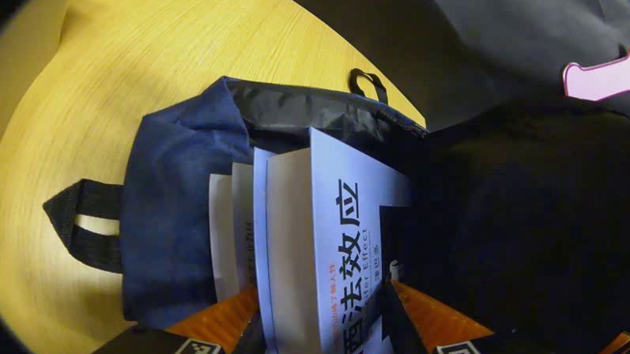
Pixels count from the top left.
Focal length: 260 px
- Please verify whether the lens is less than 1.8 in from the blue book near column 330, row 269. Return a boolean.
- false
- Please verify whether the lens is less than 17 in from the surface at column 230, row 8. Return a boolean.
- true
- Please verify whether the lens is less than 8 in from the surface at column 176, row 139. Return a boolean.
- true
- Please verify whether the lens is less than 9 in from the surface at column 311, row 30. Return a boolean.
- false
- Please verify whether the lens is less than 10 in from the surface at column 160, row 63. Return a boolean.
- true
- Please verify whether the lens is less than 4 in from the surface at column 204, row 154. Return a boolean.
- false
